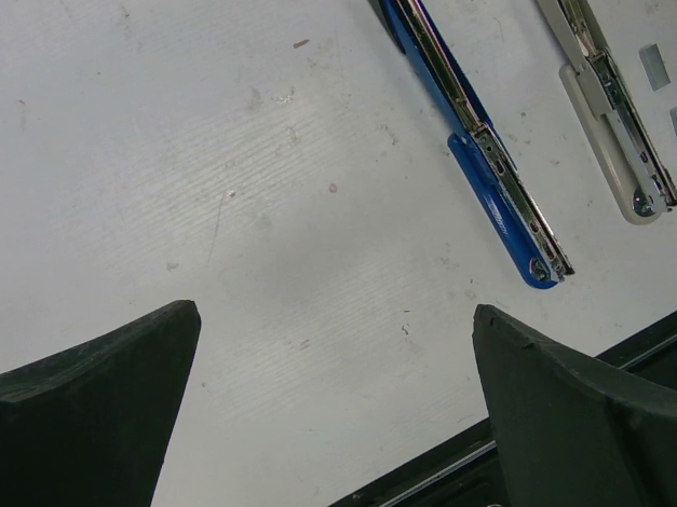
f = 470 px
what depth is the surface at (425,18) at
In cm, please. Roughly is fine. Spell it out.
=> thirty-three centimetres
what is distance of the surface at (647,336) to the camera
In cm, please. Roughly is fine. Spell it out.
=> forty-two centimetres
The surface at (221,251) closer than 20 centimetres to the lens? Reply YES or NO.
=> NO
